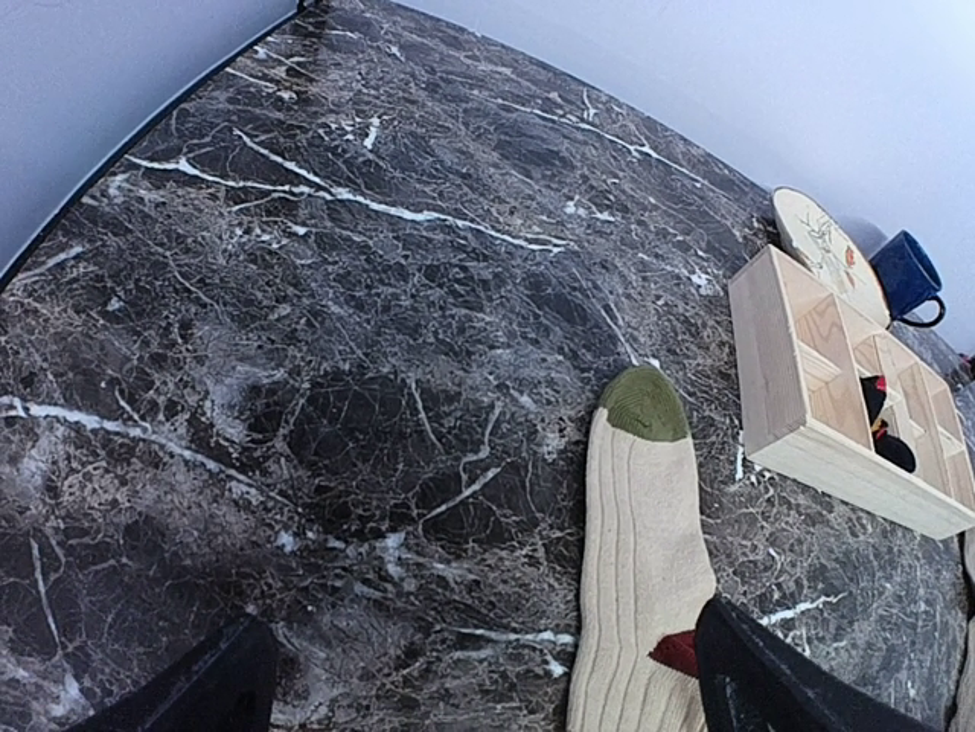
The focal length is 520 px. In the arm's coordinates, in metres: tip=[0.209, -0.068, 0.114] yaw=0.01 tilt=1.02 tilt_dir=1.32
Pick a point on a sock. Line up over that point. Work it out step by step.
Sock: pixel (648, 578)
Going straight down, the gripper lands at: (378, 647)
Error right in the picture ≈ 0.126 m
Error up in the picture ≈ 0.029 m
Picture right, in the arm's axes = (cos(yaw), sin(yaw)) = (cos(0.01), sin(0.01)) = (1.000, 0.010)
Picture up, in the arm's axes = (-sin(yaw), cos(yaw)) = (-0.010, 1.000)
Move = error right × picture right + error up × picture up = 0.126 × (1.000, 0.010) + 0.029 × (-0.010, 1.000) = (0.126, 0.030) m
New position = tip + move = (0.209, -0.068) + (0.126, 0.030) = (0.335, -0.038) m
Length of the move = √(0.126² + 0.030²) = 0.130 m
Lined up already (within 0.02 m)? 0.130 ≥ 0.02, so no
